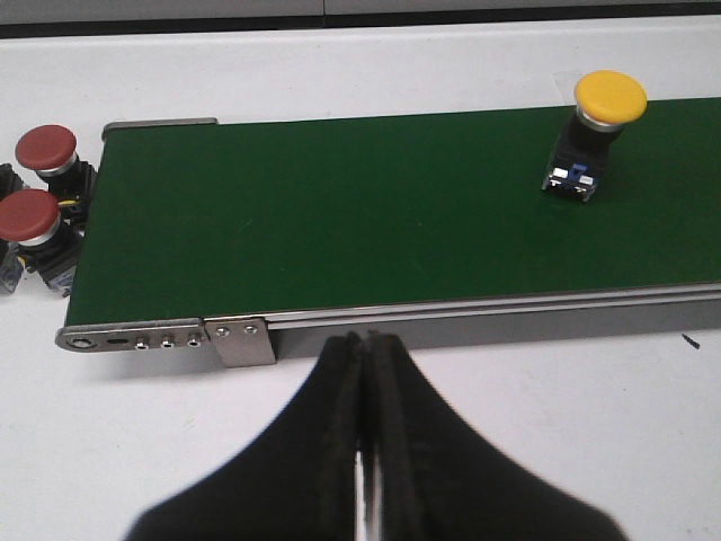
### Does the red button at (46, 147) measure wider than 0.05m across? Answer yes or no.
no

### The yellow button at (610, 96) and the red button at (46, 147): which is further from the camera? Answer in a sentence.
Of the yellow button at (610, 96) and the red button at (46, 147), the camera is farther from the red button.

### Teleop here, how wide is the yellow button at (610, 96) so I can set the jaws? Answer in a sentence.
The yellow button at (610, 96) is approximately 0.038m in width.

